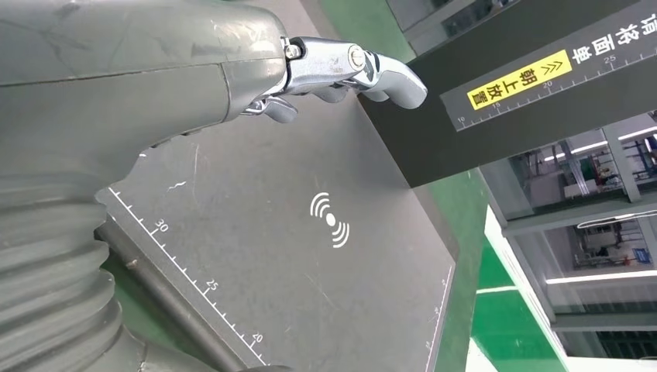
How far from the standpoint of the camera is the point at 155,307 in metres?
0.18

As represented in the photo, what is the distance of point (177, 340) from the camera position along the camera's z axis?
0.19 m

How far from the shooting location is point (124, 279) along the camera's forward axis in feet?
0.58

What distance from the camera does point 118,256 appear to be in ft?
0.58
